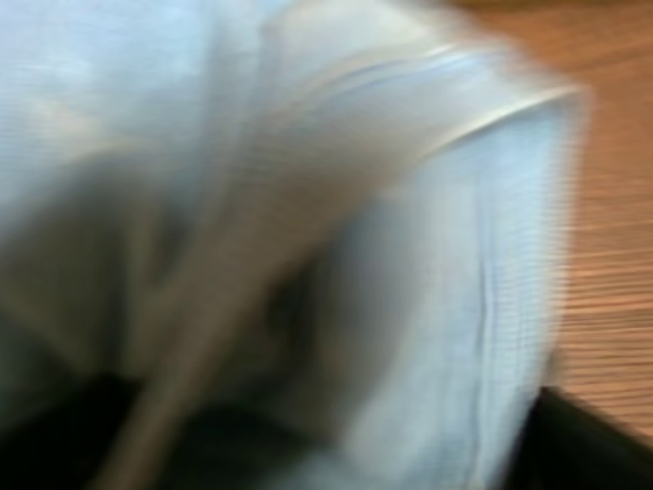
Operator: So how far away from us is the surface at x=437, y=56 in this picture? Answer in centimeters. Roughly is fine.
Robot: 24 cm
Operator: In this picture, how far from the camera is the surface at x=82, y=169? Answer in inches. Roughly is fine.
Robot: 9 in
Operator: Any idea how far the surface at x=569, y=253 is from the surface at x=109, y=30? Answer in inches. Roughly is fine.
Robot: 11 in
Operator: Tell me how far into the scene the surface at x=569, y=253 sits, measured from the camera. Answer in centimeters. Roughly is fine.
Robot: 23 cm
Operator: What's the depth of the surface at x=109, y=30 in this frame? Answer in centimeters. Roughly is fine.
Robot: 25 cm
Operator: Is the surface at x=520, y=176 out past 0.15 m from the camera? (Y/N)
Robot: Y
